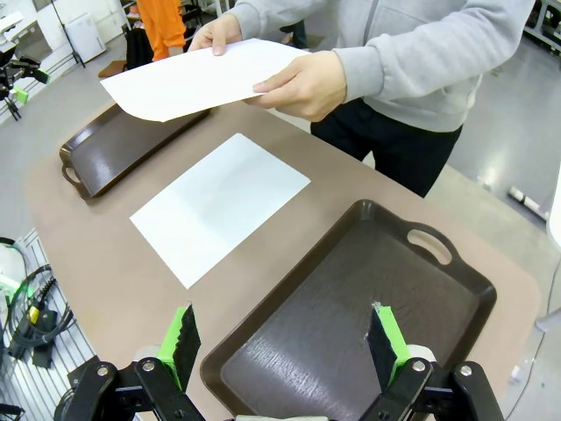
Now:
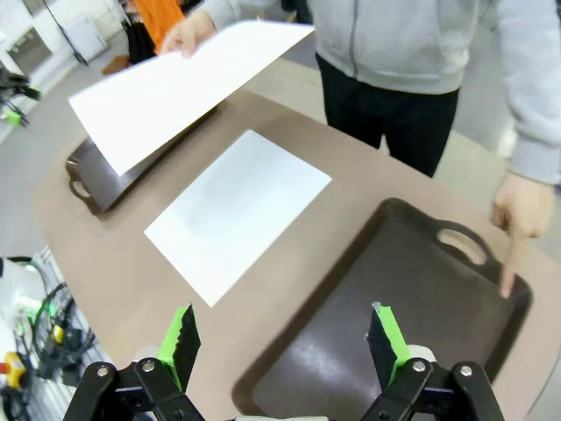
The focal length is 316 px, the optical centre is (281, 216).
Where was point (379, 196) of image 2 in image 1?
[354, 198]
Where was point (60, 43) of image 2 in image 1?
[60, 41]
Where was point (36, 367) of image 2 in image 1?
[8, 345]
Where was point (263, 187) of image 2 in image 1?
[246, 184]
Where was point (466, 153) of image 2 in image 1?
[446, 178]
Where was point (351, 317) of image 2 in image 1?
[321, 305]
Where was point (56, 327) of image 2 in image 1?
[32, 308]
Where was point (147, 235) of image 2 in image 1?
[133, 221]
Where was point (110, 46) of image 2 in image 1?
[108, 50]
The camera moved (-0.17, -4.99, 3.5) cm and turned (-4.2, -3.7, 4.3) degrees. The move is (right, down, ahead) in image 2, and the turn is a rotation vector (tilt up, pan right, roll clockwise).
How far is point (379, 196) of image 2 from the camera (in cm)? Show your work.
In image 1: (354, 198)
Lens distortion: small
With the camera's turn undone = (354, 198) rotated by (4.2, 3.7, -4.3) degrees = (374, 168)
Disparity in y = 168 - 196 = -28 px
Pixels from centre = 168 - 216 = -48 px
Depth = (focal length × move down - pixels from centre × move ahead) / disparity = (316 × (-4.99) - (-48) × 3.5) / (-28) = (-1576.84 - (-168)) / (-28) = -1408.84 / (-28) = 50.3 cm
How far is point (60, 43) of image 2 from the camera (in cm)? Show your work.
In image 1: (60, 41)
Lens distortion: too large to triangulate
Depth by eye ≈ 262.5 cm
